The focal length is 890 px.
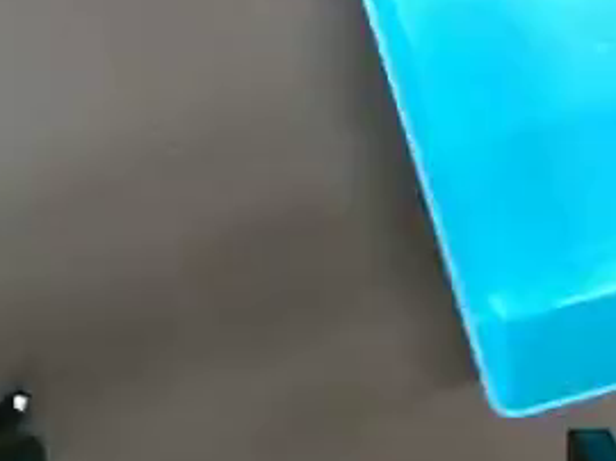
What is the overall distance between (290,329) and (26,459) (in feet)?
1.48

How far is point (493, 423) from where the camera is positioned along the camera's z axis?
0.59 m

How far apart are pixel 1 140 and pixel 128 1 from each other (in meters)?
0.12

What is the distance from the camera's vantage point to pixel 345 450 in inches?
24.01

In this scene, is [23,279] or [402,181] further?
[23,279]

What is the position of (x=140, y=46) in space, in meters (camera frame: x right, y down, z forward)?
(-0.104, -0.115, 0.547)

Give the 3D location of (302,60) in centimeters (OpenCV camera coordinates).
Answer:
(-0.3, -10.5, 53.6)

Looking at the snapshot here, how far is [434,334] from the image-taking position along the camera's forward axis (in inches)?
22.74

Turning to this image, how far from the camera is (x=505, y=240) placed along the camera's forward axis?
1.807 feet

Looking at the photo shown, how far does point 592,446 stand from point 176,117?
0.46 metres

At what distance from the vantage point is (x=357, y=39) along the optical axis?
0.53m

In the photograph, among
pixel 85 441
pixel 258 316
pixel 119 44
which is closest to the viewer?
pixel 119 44

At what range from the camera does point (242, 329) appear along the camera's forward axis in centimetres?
59.4

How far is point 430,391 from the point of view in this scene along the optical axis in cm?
58.9

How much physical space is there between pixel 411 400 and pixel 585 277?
14.0 cm

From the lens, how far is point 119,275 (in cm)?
59.4

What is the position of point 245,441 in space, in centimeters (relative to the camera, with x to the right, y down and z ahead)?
(-4.1, 14.0, 61.7)

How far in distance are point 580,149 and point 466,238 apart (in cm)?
8.9

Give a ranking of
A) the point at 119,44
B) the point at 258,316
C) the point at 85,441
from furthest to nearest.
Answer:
the point at 85,441 → the point at 258,316 → the point at 119,44

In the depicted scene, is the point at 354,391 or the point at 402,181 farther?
the point at 354,391

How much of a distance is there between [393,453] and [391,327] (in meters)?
0.09

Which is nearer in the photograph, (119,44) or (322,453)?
(119,44)

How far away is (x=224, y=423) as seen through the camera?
61.5 cm
